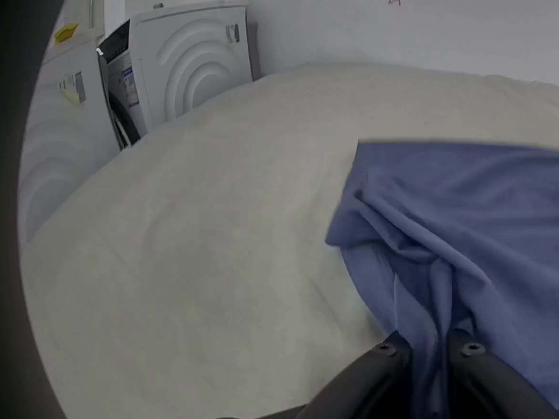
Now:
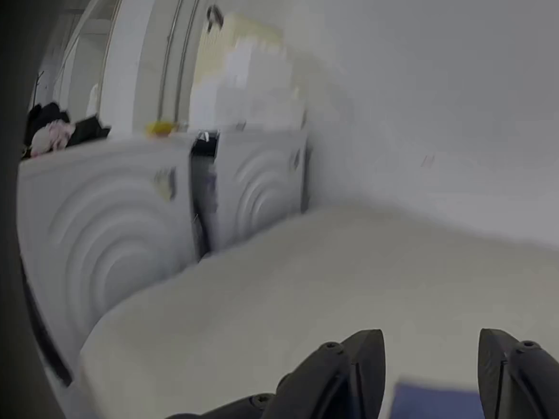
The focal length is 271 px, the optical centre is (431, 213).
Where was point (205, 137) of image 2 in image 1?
[118, 30]
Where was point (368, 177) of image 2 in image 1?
[325, 32]
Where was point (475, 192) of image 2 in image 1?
[458, 28]
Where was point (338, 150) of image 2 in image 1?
[286, 13]
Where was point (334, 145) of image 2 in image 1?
[282, 9]
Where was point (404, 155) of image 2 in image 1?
out of view
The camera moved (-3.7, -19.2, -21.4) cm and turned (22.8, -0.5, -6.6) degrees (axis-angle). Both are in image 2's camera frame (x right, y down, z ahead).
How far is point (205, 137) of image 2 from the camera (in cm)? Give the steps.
Match in image 1: (118, 30)
Lens distortion: too large to triangulate
Depth by eye ≈ 64.3 cm
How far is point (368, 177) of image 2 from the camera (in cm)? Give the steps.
Match in image 1: (325, 32)
Lens distortion: too large to triangulate
Depth by eye ≈ 132.5 cm
